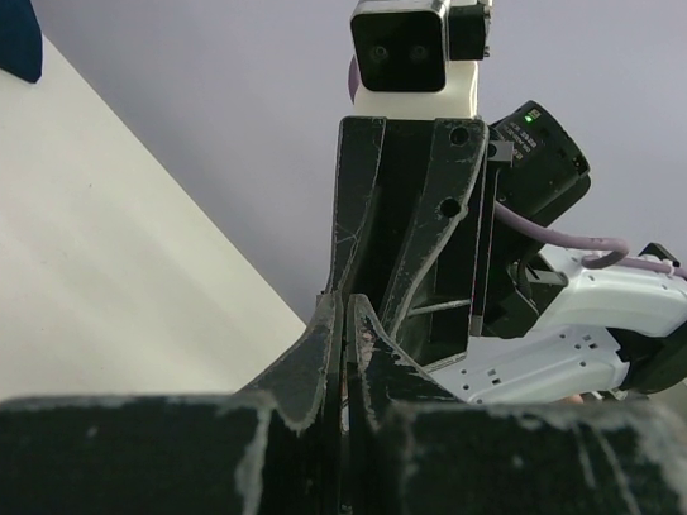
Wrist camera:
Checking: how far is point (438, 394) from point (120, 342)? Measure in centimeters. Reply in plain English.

Point (438, 394) and point (120, 342) sit about 41.1 cm from each other.

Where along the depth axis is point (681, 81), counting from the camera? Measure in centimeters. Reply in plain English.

The z-distance from the camera to point (681, 81) is 63.5 cm.

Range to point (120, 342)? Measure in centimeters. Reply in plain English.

In camera coordinates, point (120, 342) has a depth of 43.0 cm.

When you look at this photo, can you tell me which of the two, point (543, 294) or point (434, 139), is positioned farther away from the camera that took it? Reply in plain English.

For point (543, 294) versus point (434, 139), the deeper object is point (543, 294).

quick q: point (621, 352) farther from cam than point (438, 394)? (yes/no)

yes

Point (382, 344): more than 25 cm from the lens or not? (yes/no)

no

